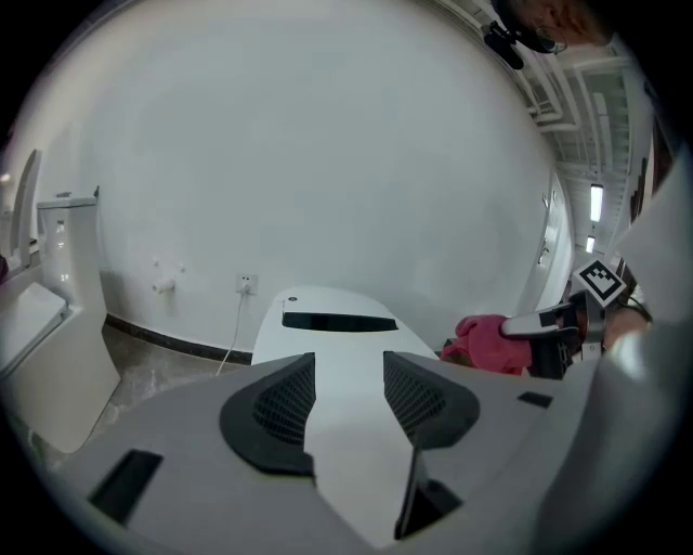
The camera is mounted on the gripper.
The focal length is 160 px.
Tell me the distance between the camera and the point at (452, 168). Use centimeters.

62.5

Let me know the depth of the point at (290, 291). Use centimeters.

45.2

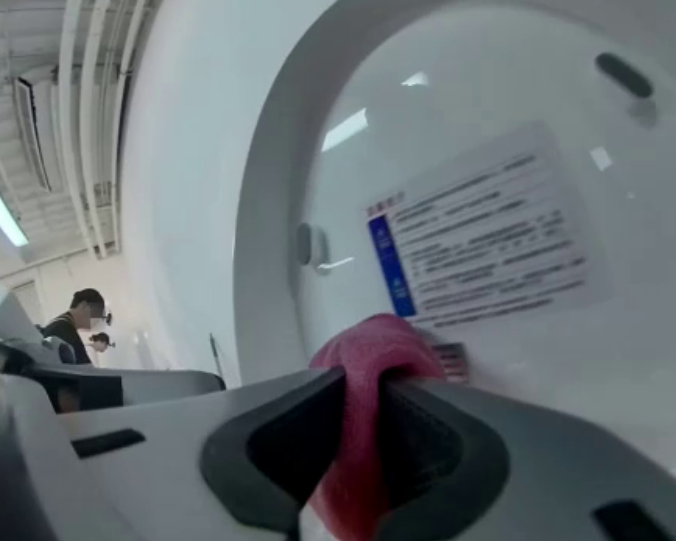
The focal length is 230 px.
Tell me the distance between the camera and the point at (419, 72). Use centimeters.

13.6

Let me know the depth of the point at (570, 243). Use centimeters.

9.6

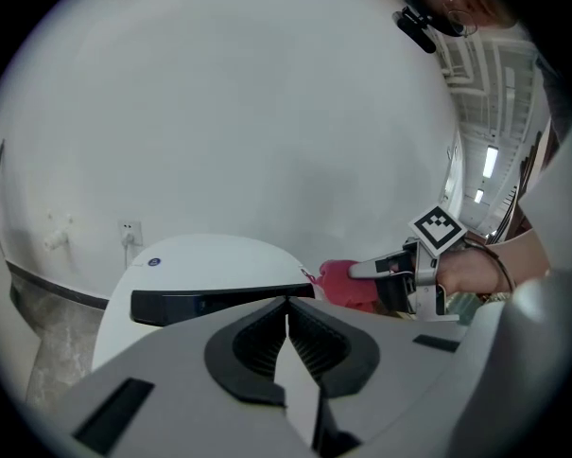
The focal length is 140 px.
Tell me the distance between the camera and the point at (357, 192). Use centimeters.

60.1

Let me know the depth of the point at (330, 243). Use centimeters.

66.4

